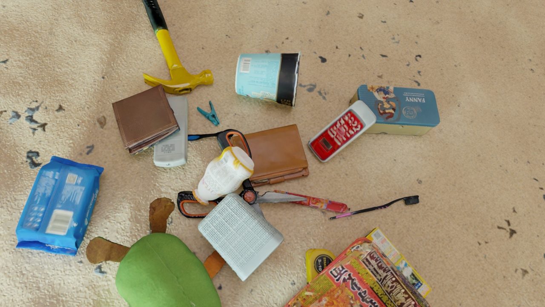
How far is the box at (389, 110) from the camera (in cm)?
80.8
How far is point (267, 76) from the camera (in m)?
0.718
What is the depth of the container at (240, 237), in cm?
63.0
